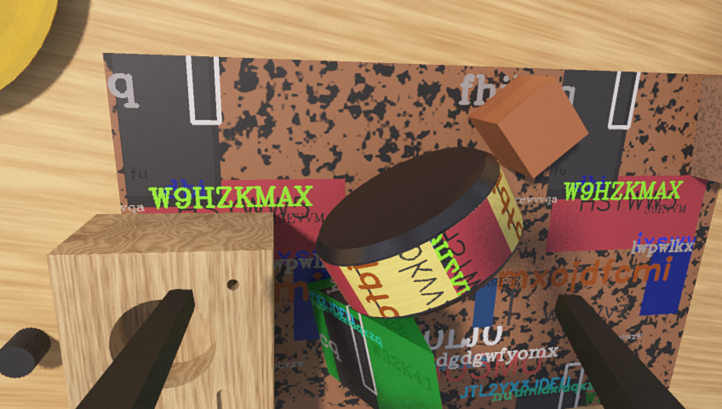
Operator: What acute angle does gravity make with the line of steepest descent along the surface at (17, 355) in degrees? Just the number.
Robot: 90
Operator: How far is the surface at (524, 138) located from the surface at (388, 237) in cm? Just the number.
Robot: 9.0
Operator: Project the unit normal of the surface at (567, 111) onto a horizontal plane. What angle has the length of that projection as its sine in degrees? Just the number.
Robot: 0
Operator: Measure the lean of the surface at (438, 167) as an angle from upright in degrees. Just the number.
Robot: 0
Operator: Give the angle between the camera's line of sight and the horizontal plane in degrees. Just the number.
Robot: 71
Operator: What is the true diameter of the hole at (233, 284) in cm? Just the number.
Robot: 0.5
